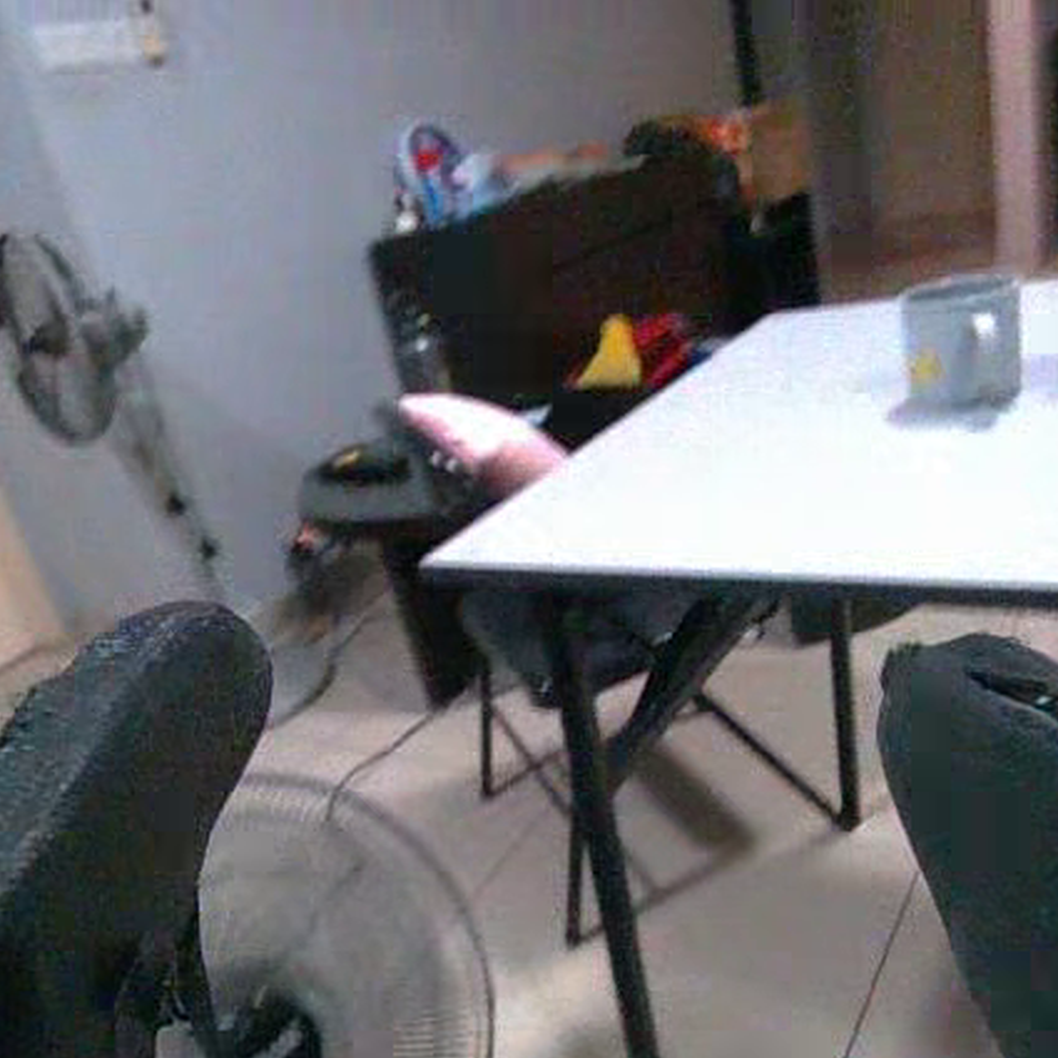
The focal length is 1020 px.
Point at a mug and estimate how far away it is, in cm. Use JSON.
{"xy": [962, 319], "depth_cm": 69.6}
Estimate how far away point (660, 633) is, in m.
1.04
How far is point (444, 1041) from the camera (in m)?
0.91
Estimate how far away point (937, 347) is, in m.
0.72
